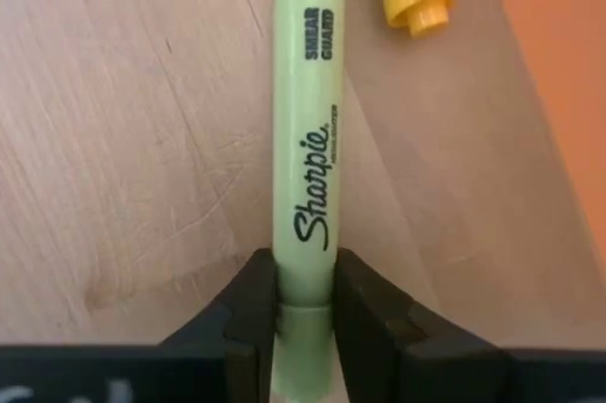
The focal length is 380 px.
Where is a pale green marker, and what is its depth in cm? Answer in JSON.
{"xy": [304, 201], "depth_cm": 9.2}
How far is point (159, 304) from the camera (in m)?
0.111
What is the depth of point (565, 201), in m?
0.111
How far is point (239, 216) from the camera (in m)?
0.109
